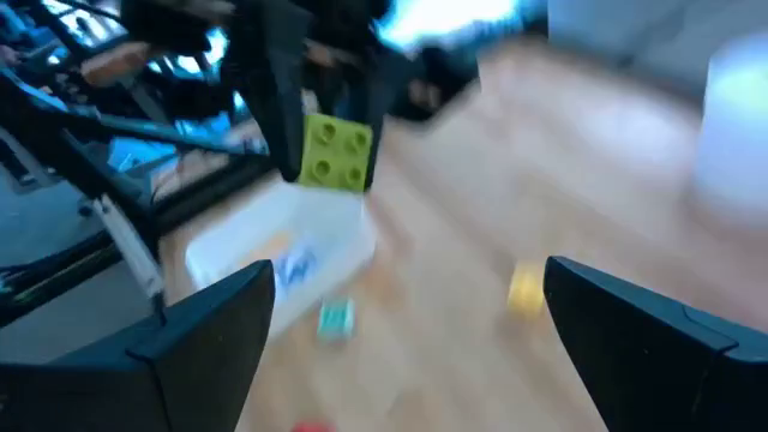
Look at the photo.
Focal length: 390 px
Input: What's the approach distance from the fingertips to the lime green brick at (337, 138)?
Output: 7.7 cm.
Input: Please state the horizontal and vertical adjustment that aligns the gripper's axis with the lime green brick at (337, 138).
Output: Left by 3.0 cm, up by 2.6 cm.
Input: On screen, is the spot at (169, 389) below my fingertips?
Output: Yes.
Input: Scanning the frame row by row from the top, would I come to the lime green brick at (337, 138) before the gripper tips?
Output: Yes.
